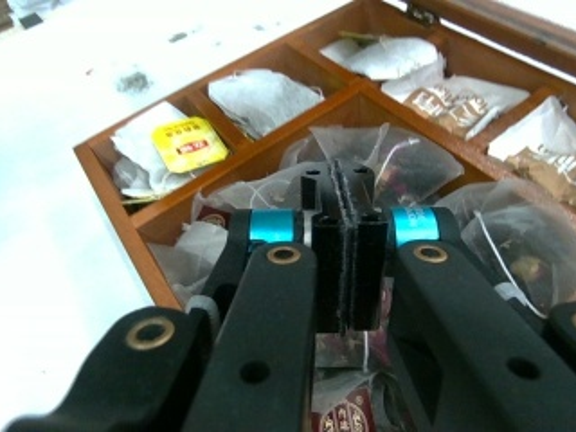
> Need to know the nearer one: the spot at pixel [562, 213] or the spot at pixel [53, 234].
spot at pixel [562, 213]
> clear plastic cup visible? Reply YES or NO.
NO
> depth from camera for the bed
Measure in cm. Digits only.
No bed visible
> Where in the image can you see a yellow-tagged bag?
[182, 143]
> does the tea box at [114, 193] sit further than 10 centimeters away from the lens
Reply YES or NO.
YES
